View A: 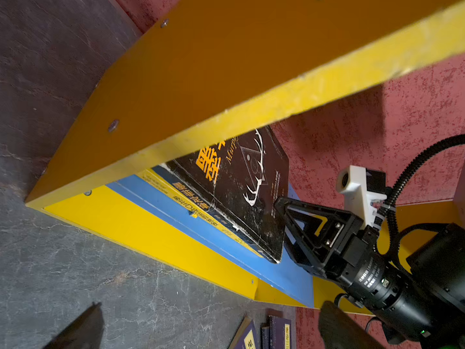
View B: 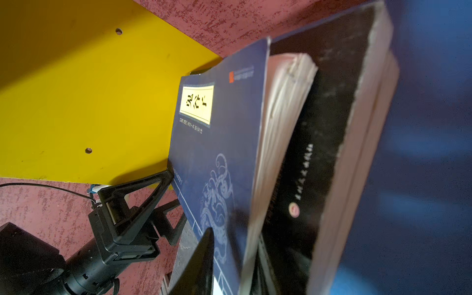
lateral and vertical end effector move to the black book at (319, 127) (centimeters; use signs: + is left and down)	(-4.0, -6.0)
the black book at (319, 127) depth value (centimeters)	7.6
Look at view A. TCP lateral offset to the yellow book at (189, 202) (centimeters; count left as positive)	1.6
